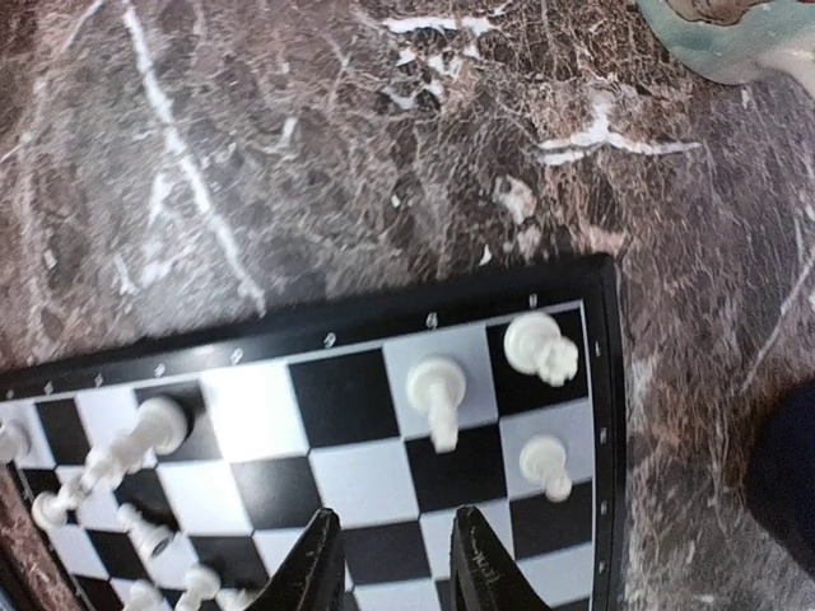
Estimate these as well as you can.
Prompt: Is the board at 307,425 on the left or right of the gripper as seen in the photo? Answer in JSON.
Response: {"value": "left"}

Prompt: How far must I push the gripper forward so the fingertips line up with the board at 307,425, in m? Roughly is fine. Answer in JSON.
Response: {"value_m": 0.04}

